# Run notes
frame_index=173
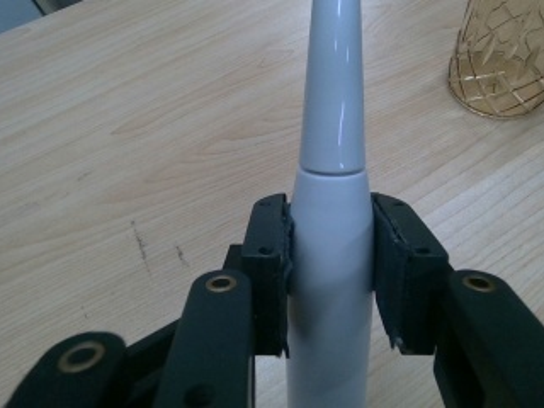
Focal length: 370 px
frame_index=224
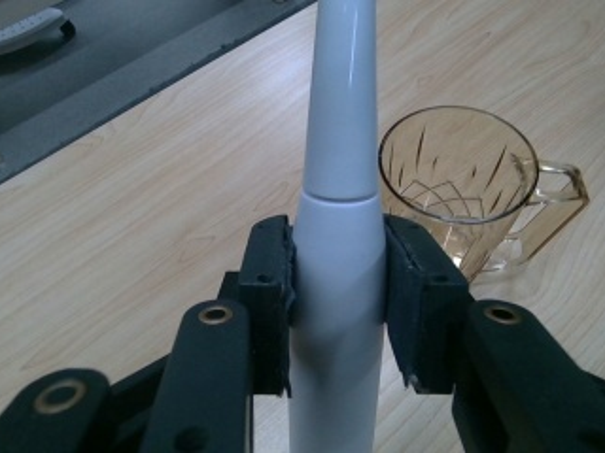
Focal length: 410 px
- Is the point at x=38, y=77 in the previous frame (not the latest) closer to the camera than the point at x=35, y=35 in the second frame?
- yes
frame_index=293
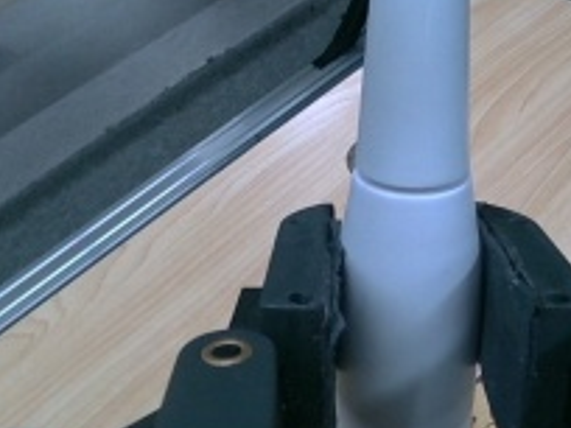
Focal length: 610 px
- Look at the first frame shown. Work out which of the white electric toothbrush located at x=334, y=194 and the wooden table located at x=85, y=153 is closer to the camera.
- the white electric toothbrush
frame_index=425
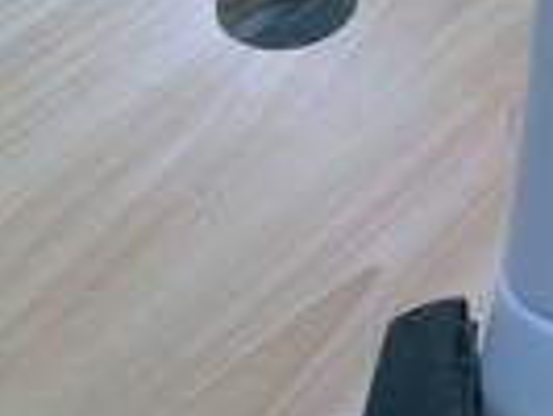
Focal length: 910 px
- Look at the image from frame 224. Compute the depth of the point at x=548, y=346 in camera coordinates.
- 64 millimetres
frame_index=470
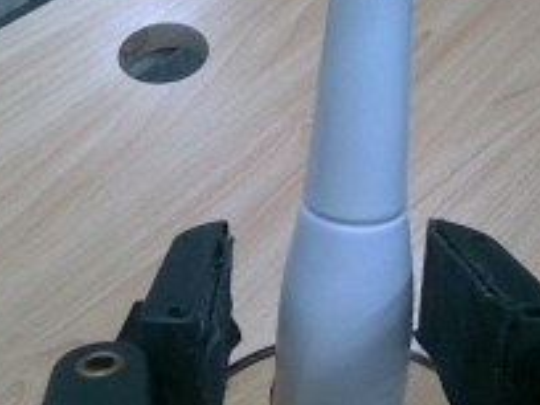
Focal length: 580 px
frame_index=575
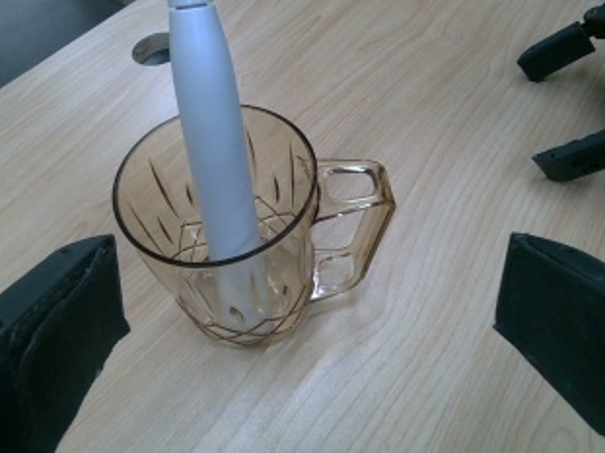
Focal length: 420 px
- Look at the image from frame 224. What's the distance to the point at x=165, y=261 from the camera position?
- 306 millimetres
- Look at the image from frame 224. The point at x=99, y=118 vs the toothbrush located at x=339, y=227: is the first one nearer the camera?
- no
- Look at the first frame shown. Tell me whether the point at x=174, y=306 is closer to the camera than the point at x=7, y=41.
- yes
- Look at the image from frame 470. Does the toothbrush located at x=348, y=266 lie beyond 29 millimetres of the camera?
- yes
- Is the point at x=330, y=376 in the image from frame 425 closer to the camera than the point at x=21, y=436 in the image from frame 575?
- no
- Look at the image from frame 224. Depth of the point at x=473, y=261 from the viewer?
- 227 millimetres
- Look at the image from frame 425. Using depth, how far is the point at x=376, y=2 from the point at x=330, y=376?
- 147 millimetres
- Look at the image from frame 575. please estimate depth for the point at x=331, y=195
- 172 millimetres
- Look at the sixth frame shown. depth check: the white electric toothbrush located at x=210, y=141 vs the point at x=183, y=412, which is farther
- the point at x=183, y=412
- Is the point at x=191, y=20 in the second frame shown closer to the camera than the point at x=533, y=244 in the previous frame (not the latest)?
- no
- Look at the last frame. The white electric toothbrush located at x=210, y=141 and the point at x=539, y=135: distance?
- 240 millimetres
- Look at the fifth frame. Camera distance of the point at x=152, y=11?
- 341 millimetres
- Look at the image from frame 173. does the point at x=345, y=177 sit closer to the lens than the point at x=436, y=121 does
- yes
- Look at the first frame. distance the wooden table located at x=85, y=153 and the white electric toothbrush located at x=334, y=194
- 249 millimetres
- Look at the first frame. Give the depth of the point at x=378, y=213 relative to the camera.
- 92 millimetres
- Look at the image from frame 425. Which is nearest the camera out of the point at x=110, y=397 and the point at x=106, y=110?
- the point at x=110, y=397
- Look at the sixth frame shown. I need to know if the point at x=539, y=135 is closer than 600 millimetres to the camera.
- yes
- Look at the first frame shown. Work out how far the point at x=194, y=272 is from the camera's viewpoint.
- 223 millimetres
